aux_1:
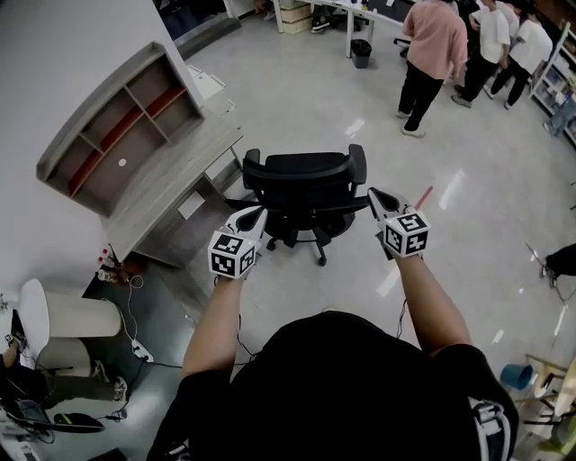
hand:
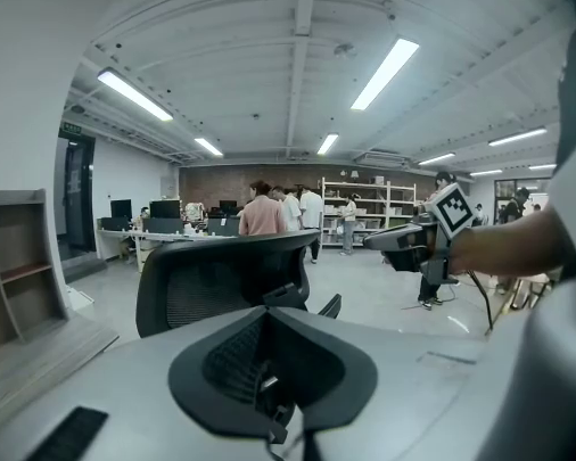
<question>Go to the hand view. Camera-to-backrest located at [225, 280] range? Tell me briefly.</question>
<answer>Around 0.7 feet.</answer>
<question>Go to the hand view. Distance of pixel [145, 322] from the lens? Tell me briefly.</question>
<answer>The camera is 0.6 feet from pixel [145, 322].</answer>
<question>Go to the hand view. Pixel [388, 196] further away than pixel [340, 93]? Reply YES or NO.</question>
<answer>YES</answer>
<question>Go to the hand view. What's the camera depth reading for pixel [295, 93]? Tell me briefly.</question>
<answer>About 6.6 feet from the camera.</answer>
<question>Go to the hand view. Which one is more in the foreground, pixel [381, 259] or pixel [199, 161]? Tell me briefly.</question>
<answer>The nearer one is pixel [381, 259].</answer>
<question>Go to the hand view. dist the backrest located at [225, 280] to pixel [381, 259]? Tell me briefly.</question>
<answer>It comes to 14.6 feet.</answer>
